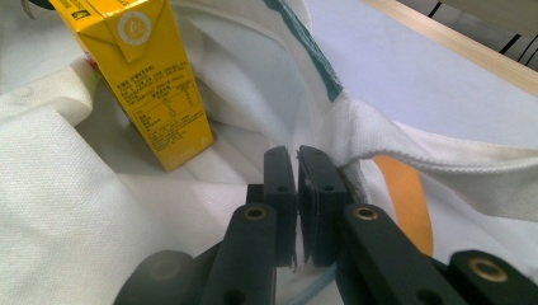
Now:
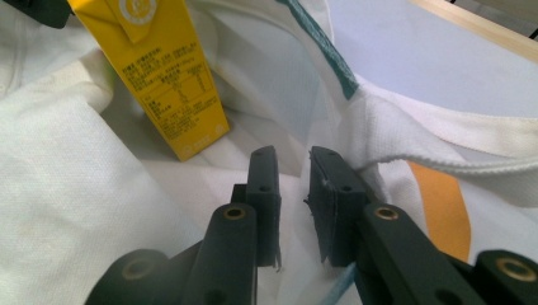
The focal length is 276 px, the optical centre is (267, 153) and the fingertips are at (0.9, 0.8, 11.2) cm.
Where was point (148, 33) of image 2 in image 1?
[143, 52]
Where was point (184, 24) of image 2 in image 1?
[176, 45]
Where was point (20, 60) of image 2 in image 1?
[2, 66]
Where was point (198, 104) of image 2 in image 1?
[185, 118]
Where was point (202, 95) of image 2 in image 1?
[189, 109]
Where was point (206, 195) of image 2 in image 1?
[188, 206]
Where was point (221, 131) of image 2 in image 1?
[206, 143]
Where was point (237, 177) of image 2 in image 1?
[218, 190]
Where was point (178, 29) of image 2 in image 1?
[170, 49]
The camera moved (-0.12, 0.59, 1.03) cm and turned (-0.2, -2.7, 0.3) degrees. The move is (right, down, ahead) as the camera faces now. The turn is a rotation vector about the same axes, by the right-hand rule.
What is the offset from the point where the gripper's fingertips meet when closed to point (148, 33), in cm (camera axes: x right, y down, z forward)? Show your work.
Same point in image 1: (143, 52)
Lens distortion: small
With the camera's turn undone = (143, 52) rotated by (0.2, 2.7, -0.3) degrees = (158, 54)
Parallax in y = 54 - 33 = 21 px
Pixels from centre = 54 - 153 = -99 px
Depth = (focal length * move down - pixels from centre * move ahead) / parallax = (276 * 0.59 - (-99) * 1.03) / 21 = (162.84 - (-101.97)) / 21 = 264.81 / 21 = 12.6 cm
Right of the camera = (x - centre x) * depth / focal length = (148 - 267) * 12.6 / 276 = -5.4 cm
Down from the camera = (y - centre y) * depth / focal length = (33 - 153) * 12.6 / 276 = -5.5 cm
Offset = (right, down, depth) - fingertips = (-5.4, -5.5, 12.6) - (0.9, 0.8, 11.2) = (-6.3, -6.3, 1.4) cm
Between the fingers? no
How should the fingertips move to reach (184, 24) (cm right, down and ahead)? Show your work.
Same point in image 1: (176, 45)
Lens distortion: small
With the camera's turn undone = (176, 45) rotated by (0.2, 2.7, -0.3) degrees = (190, 46)
Parallax in y = 46 - 24 = 22 px
Pixels from centre = 46 - 153 = -107 px
Depth = (focal length * move down - pixels from centre * move ahead) / parallax = (276 * 0.59 - (-107) * 1.03) / 22 = (162.84 - (-110.21)) / 22 = 273.05 / 22 = 12.4 cm
Right of the camera = (x - centre x) * depth / focal length = (184 - 267) * 12.4 / 276 = -3.7 cm
Down from the camera = (y - centre y) * depth / focal length = (24 - 153) * 12.4 / 276 = -5.8 cm
Offset = (right, down, depth) - fingertips = (-3.7, -5.8, 12.4) - (0.9, 0.8, 11.2) = (-4.6, -6.6, 1.2) cm
Between the fingers? no
